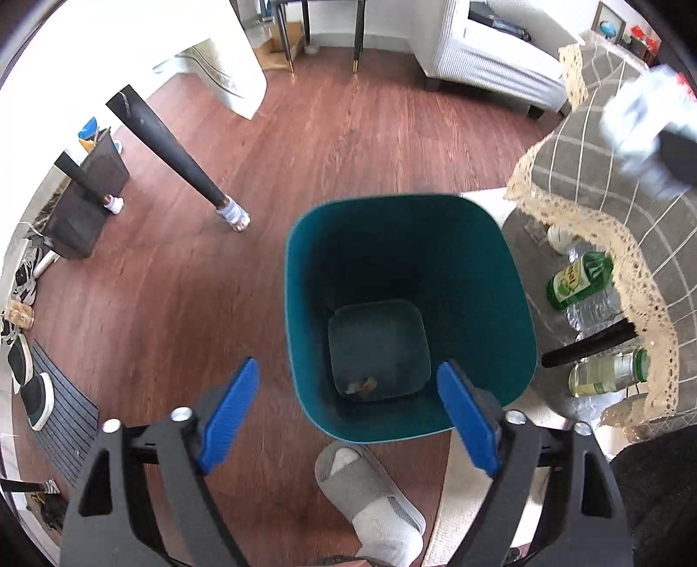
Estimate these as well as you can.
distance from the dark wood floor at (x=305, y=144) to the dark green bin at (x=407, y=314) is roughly 558 mm
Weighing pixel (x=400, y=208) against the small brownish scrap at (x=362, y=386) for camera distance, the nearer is pixel (x=400, y=208).
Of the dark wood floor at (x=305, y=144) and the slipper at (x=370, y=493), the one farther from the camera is the dark wood floor.
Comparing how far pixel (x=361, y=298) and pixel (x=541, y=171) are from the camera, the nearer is pixel (x=541, y=171).
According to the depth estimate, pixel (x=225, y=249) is 562 mm from the camera.
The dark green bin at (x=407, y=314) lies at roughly 502 mm from the camera.
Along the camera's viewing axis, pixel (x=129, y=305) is 509 mm out.
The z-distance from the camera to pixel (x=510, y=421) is 64 mm.
